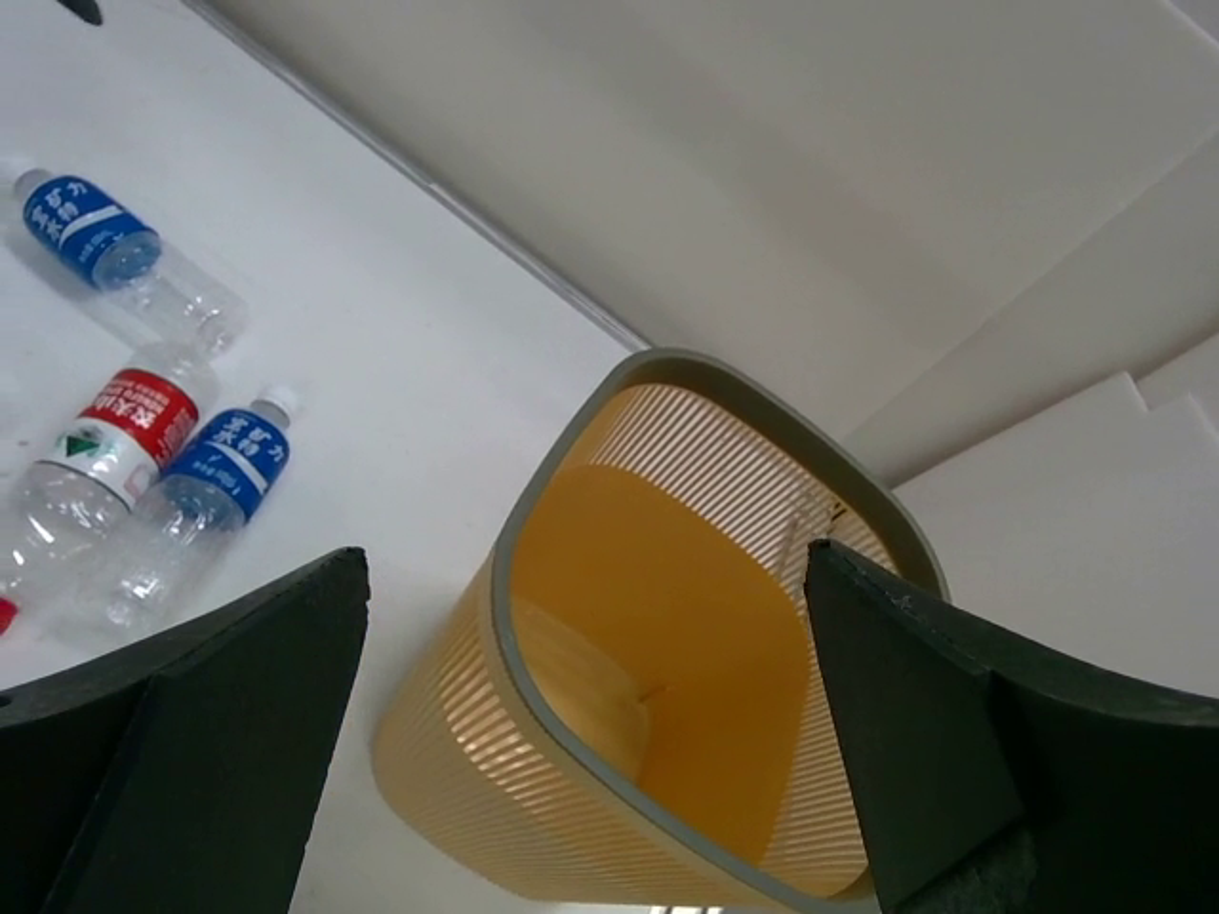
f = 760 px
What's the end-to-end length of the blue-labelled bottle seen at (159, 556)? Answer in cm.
22
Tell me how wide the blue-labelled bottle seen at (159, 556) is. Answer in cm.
6
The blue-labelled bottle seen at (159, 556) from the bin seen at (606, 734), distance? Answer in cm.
36
